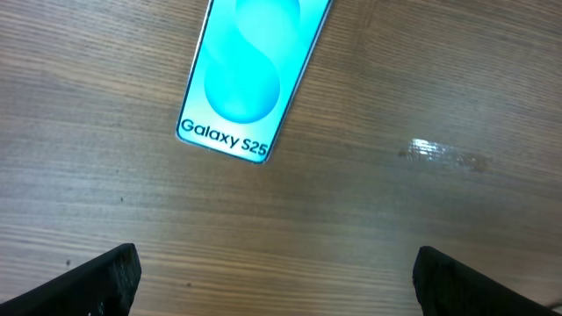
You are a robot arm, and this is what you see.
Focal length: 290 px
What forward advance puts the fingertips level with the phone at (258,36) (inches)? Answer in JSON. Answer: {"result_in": 4.9}
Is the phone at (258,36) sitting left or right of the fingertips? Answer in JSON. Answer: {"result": "left"}
